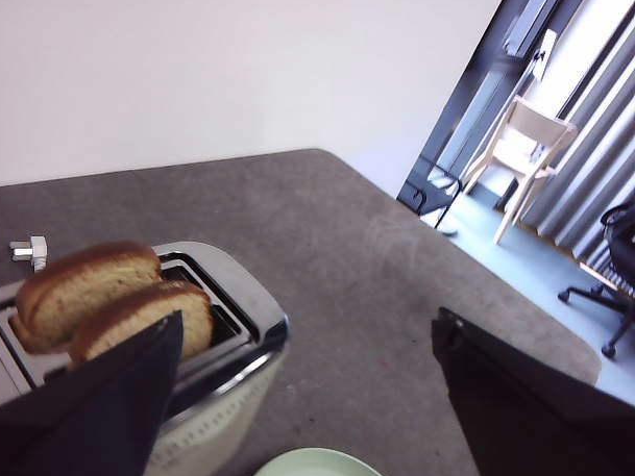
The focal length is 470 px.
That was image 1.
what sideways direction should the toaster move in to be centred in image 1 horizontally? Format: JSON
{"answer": "right"}
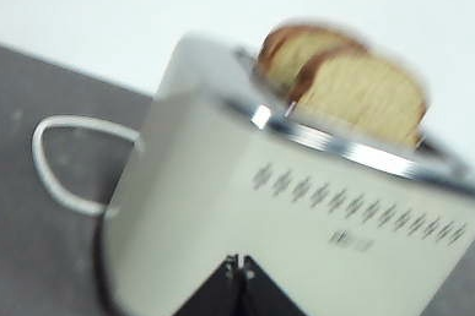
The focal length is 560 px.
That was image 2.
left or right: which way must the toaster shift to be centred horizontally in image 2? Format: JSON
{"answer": "left"}
